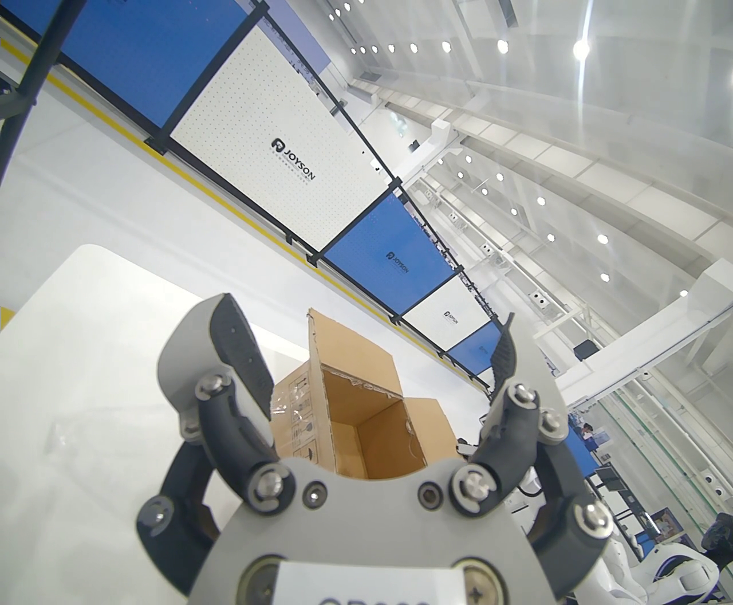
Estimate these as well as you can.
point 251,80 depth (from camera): 177.7 cm
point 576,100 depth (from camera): 451.9 cm
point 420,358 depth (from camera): 366.7 cm
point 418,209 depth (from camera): 279.7 cm
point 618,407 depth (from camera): 568.5 cm
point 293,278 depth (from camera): 232.9 cm
